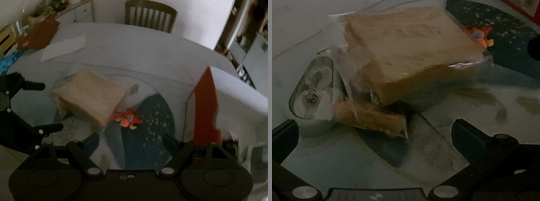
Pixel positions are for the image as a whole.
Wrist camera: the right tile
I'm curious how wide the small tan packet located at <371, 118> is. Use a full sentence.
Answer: The physical width of the small tan packet located at <371, 118> comes out to 20 millimetres.
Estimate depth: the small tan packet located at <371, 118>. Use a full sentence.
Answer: The distance between the lens and the small tan packet located at <371, 118> is 169 millimetres.
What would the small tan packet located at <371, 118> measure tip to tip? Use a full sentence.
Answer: The length of the small tan packet located at <371, 118> is about 58 millimetres.
